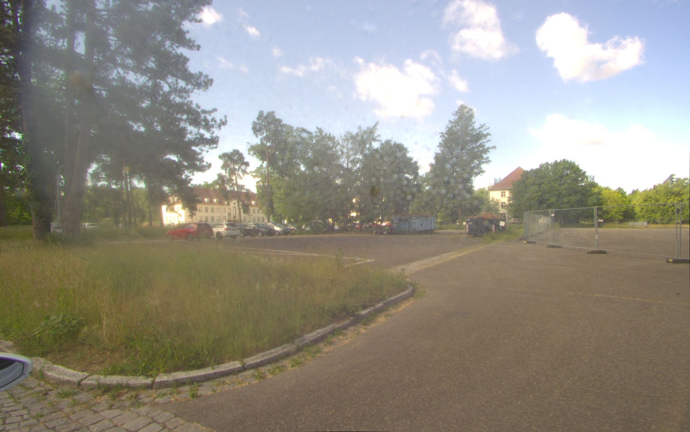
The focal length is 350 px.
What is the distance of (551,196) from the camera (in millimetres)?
70780

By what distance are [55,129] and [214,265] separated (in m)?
20.8

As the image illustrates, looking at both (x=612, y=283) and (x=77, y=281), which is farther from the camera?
(x=612, y=283)

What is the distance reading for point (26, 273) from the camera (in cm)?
585

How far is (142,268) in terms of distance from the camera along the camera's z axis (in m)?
7.21

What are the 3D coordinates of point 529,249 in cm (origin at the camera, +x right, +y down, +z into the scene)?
(944, 133, 1810)

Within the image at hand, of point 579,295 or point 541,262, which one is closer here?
point 579,295

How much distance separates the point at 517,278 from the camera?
927 centimetres

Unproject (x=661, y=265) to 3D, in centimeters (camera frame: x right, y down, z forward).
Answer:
(1039, 136, 1158)

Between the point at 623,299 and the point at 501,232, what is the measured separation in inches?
923

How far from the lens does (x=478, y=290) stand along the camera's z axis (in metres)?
7.85

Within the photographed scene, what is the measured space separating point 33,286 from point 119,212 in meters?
85.5

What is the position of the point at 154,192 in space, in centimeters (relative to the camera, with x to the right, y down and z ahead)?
(-4216, -644, 7788)

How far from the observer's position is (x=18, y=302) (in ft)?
18.4

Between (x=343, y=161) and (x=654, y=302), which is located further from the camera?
(x=343, y=161)

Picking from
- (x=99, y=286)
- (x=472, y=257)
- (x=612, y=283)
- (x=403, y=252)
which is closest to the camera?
(x=99, y=286)

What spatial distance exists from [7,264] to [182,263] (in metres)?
3.00

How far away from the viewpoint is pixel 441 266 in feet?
38.9

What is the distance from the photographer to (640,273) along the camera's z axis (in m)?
10.0

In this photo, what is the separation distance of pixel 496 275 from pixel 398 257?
5045 mm

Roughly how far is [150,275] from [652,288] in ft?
35.6

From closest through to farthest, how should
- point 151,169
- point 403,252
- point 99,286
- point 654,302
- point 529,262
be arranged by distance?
point 99,286 → point 654,302 → point 529,262 → point 403,252 → point 151,169

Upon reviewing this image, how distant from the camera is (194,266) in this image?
23.1 feet
